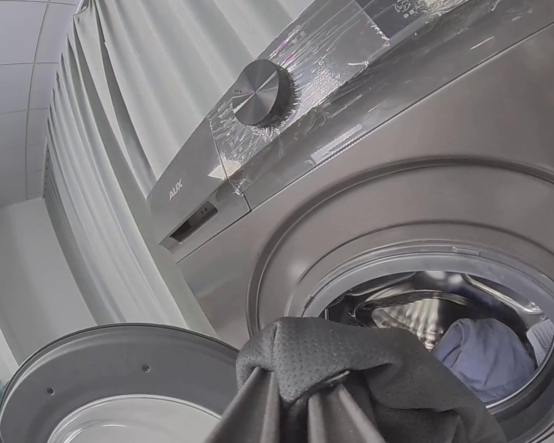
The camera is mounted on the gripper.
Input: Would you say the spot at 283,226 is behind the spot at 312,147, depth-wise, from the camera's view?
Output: yes
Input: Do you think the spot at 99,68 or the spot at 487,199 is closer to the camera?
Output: spot at 487,199
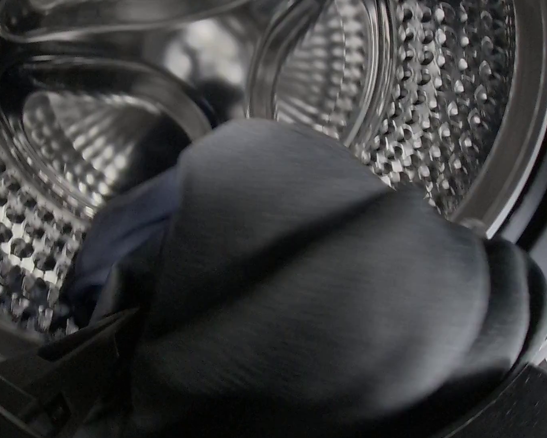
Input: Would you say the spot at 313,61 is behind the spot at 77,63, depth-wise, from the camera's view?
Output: yes
